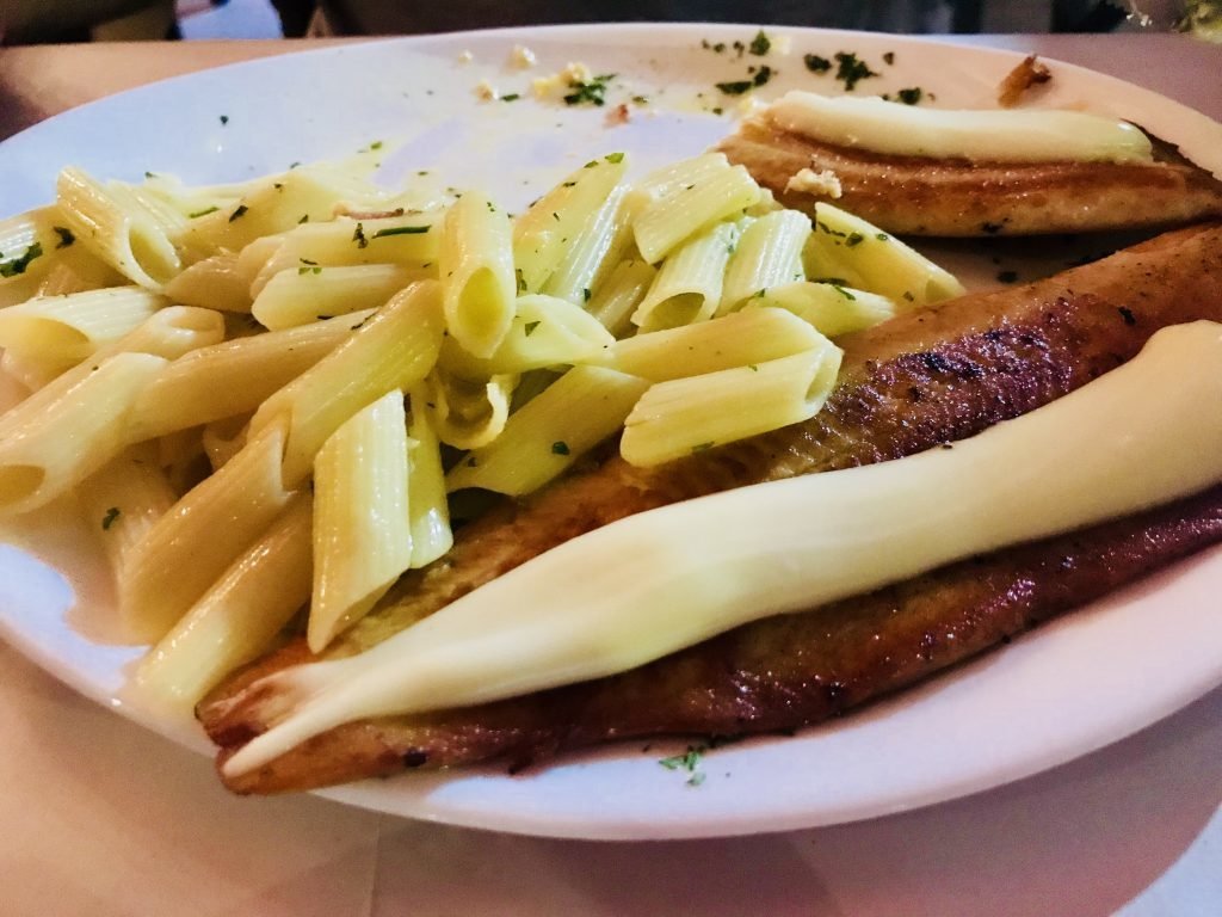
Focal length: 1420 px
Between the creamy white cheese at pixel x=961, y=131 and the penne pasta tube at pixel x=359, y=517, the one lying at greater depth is the creamy white cheese.
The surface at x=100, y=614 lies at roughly 0.255 metres from the camera.
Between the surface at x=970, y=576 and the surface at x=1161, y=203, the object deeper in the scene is the surface at x=1161, y=203.
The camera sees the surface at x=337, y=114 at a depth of 0.412 metres.
